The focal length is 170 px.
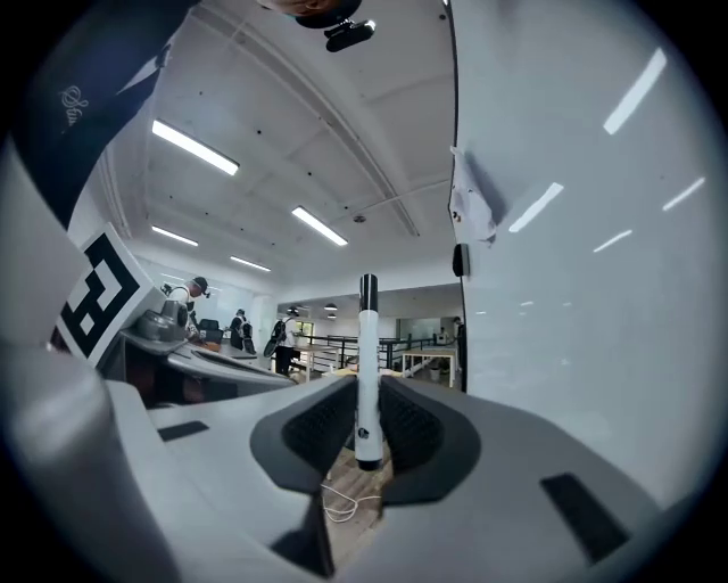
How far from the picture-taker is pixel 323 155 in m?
2.114

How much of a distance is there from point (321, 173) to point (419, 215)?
6.280 ft

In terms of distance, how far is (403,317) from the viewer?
518.5 centimetres

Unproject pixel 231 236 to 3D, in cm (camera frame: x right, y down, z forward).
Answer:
(-382.0, -153.3, 390.9)

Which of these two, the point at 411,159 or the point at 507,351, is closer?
the point at 507,351

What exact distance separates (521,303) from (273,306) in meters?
6.208

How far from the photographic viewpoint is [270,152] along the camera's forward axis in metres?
1.970

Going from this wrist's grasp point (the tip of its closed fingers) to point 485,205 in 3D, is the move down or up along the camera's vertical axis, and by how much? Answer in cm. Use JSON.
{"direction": "up", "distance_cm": 22.9}

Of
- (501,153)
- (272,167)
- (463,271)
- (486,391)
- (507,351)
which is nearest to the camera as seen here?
(501,153)

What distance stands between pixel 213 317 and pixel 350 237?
15.258 feet

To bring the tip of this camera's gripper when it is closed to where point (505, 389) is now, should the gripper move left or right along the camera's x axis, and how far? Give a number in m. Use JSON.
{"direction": "right", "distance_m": 0.278}

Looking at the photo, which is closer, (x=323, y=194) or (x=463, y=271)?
(x=463, y=271)

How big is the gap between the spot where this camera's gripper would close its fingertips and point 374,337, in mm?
32

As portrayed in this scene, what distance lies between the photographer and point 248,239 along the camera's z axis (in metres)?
4.126

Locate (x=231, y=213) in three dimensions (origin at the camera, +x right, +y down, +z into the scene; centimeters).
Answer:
(-316.9, -179.7, 313.8)

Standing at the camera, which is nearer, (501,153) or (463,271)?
(501,153)

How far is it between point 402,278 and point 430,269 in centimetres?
61.3

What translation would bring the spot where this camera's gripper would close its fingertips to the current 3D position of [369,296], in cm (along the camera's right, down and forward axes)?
(0.7, -4.9, 3.3)

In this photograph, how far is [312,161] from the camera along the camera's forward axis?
2203mm

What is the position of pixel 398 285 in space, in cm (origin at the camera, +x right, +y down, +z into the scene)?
(62.5, -12.8, 355.6)

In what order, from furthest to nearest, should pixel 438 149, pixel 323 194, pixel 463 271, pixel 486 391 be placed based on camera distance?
pixel 323 194
pixel 438 149
pixel 463 271
pixel 486 391

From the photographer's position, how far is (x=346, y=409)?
96 mm

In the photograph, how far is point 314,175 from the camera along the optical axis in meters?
2.466

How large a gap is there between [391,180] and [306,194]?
1.576 m

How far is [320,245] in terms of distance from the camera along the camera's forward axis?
4.450 metres

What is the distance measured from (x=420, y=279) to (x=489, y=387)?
10.365 ft

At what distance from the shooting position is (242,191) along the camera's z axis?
2.631 metres
